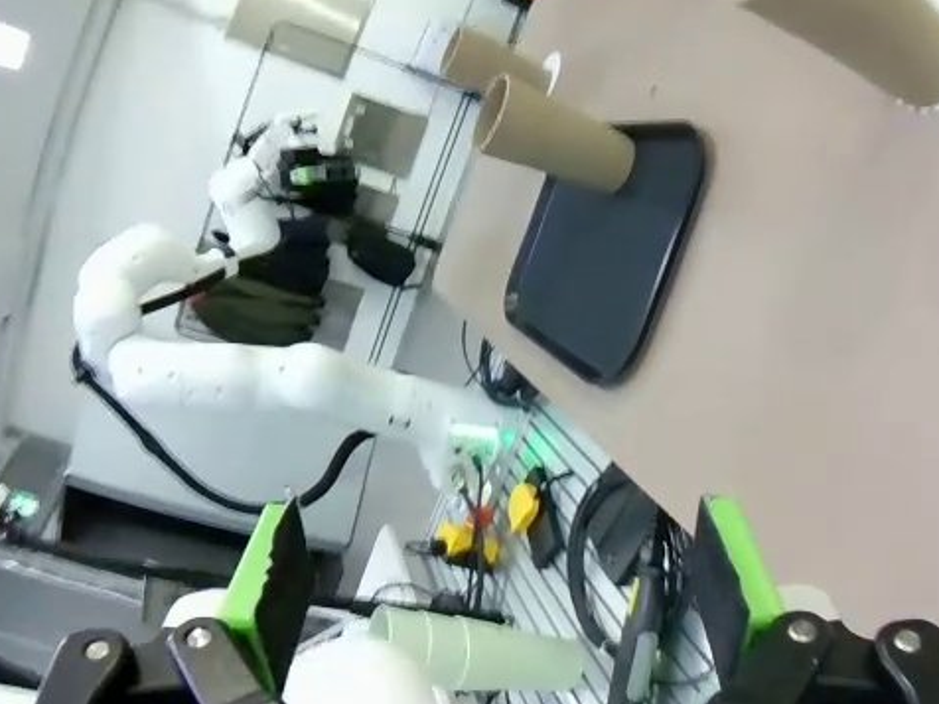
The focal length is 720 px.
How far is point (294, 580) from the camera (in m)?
0.126
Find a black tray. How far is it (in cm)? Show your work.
Position in the image: (594, 261)
Endpoints: (558, 357), (649, 123)
Span in pixels = √((649 − 558)² + (357 − 123)²) = 251 px
Physical span ≈ 26.4 cm
Distance from the camera = focal length × physical span / span in pixels = 720 × 26.4 / 251 = 75.7 cm
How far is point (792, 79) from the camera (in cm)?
52.3
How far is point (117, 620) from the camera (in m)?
3.131
